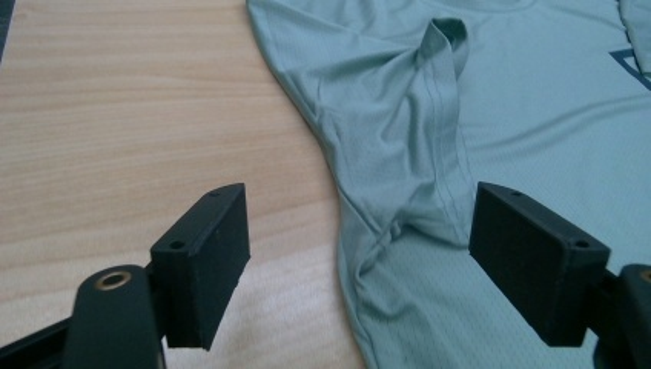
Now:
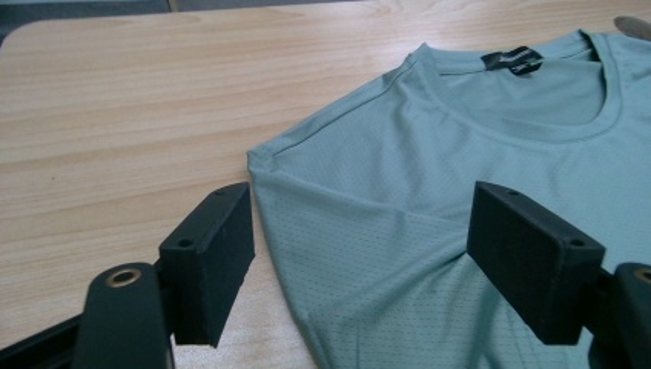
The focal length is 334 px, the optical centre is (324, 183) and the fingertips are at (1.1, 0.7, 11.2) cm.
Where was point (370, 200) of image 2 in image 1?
[335, 26]
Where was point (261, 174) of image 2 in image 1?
out of view
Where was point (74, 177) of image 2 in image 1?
out of view
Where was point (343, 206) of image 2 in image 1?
[315, 25]
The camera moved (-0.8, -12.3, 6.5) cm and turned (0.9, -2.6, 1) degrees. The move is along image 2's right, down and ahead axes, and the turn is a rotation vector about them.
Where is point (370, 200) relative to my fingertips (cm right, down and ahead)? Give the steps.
In image 1: (335, 26)
Lens distortion: small
With the camera's turn undone = (335, 26) rotated by (-0.9, 2.6, -1) degrees = (347, 32)
Disparity in y = 32 - 200 = -168 px
Pixels from centre = 32 - 183 = -151 px
Depth = (focal length * move down - pixels from centre * move ahead) / disparity = (334 * (-12.3) - (-151) * 6.5) / (-168) = (-4108.2 - (-981.5)) / (-168) = -3126.7 / (-168) = 18.6 cm
Right of the camera = (x - centre x) * depth / focal length = (370 - 324) * 18.6 / 334 = 2.6 cm
Down from the camera = (y - centre y) * depth / focal length = (200 - 183) * 18.6 / 334 = 0.9 cm
Offset = (right, down, depth) - fingertips = (2.6, 0.9, 18.6) - (1.1, 0.7, 11.2) = (1.5, 0.2, 7.4) cm
Between the fingers? no
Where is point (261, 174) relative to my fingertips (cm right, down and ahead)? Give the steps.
In image 1: out of view, so can't triangulate
Estimated depth ~ 17.5 cm
Right of the camera = (x - centre x) * depth / focal length = (261 - 324) * 17.5 / 334 = -3.3 cm
Down from the camera = (y - centre y) * depth / focal length = (174 - 183) * 17.5 / 334 = -0.5 cm
Offset = (right, down, depth) - fingertips = (-3.3, -0.5, 17.5) - (1.1, 0.7, 11.2) = (-4.4, -1.2, 6.3) cm
Between the fingers? no
